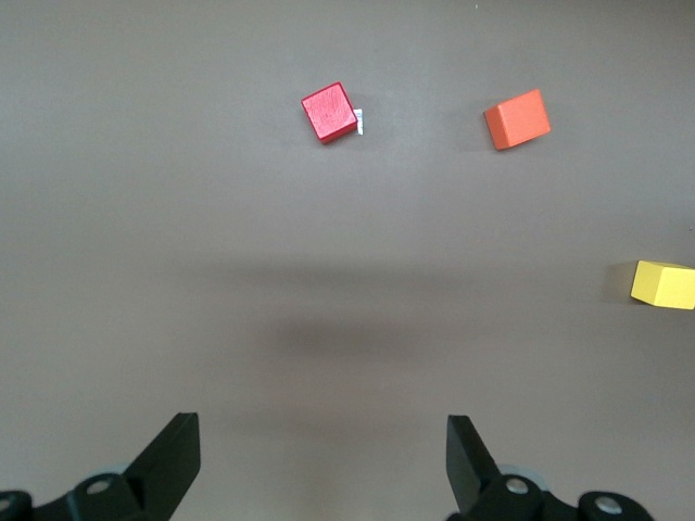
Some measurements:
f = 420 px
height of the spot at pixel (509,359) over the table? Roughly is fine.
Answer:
It's 0 centimetres up.
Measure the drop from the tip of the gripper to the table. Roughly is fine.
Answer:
The tips are 39 centimetres up.
